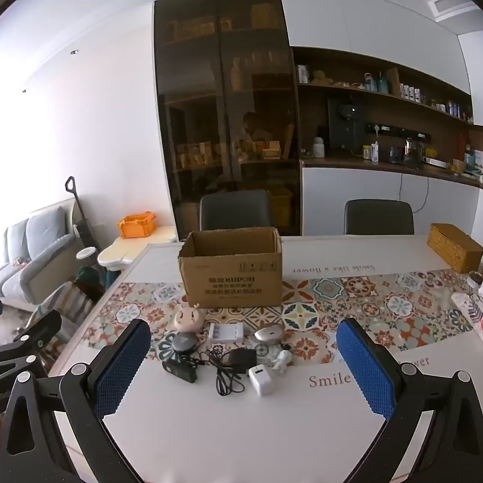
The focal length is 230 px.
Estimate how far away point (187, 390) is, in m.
0.36
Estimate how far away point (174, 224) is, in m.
1.53
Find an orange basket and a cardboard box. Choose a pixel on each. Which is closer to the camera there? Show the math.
Orange basket: at (133, 225), depth ~ 168.0 cm
Cardboard box: at (226, 267), depth ~ 49.9 cm
Depths: 49.9 < 168.0
Closer: cardboard box
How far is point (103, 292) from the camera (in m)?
0.70
